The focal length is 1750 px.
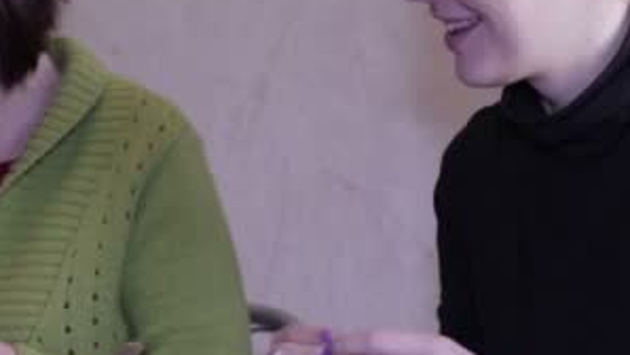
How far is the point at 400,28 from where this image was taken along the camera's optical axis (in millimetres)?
2311

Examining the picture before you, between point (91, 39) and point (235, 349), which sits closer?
point (235, 349)

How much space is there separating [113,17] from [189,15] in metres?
0.13

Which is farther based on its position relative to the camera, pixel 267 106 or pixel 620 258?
pixel 267 106

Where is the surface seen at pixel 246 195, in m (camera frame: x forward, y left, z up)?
(2.45, 0.10, -0.03)

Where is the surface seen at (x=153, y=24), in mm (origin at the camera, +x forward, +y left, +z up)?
(2496, 232, 220)

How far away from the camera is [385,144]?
2343mm

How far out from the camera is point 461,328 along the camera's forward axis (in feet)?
5.38

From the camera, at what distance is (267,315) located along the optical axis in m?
2.03

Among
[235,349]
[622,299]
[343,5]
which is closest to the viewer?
[622,299]

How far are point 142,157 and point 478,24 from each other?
0.47 metres

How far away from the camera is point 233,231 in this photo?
245cm

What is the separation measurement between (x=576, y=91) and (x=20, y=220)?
0.63 meters

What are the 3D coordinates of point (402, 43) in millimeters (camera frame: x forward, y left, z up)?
(2313, -116, 178)

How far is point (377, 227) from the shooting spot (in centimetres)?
235

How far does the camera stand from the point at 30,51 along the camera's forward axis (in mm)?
1885

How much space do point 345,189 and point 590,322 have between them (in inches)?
35.7

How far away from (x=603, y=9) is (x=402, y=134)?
843 mm

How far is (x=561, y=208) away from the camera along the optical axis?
153cm

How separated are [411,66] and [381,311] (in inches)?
13.1

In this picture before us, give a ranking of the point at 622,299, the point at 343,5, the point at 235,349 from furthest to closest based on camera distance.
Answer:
1. the point at 343,5
2. the point at 235,349
3. the point at 622,299

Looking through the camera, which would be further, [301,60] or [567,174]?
[301,60]

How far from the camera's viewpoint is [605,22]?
1.51m
